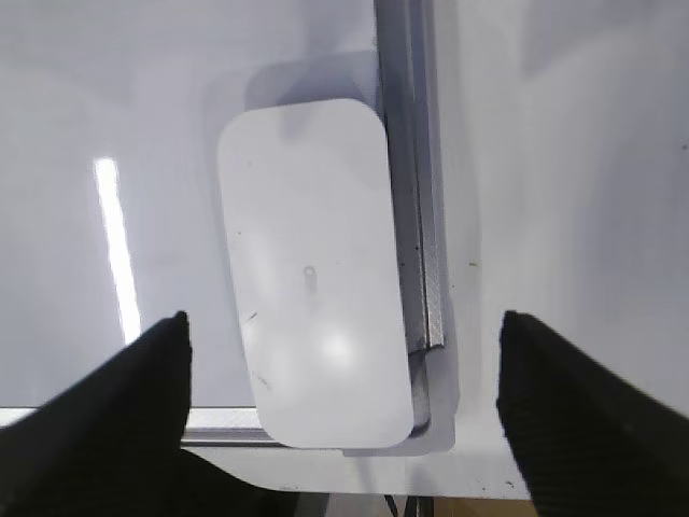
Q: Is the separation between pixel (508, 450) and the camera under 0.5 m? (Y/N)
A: Y
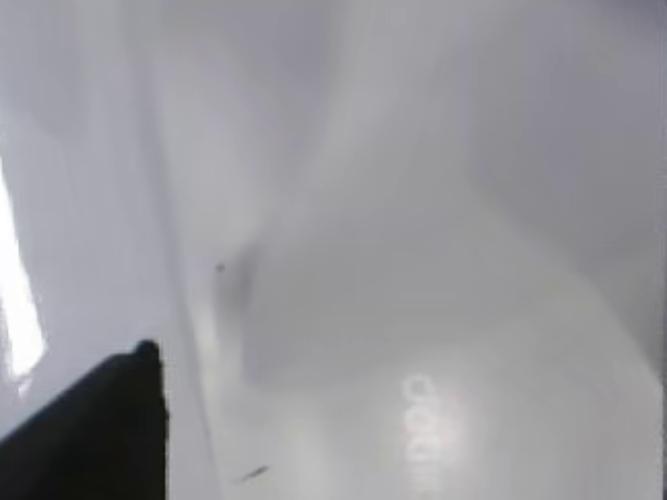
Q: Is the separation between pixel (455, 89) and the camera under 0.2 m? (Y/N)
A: Y
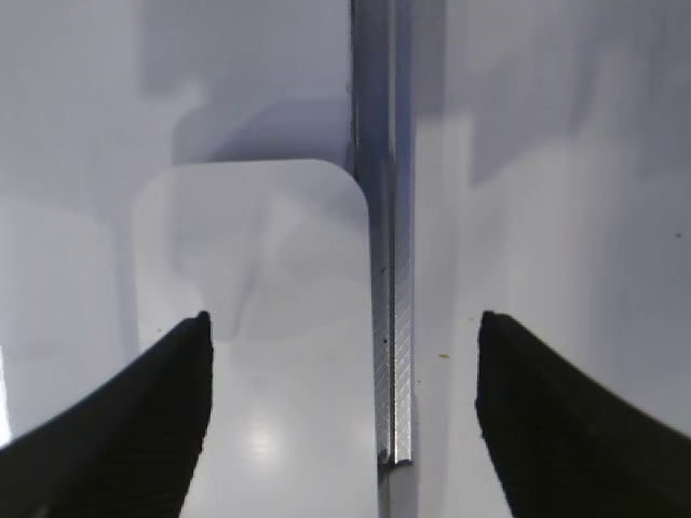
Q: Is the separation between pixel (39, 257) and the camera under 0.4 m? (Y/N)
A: Y
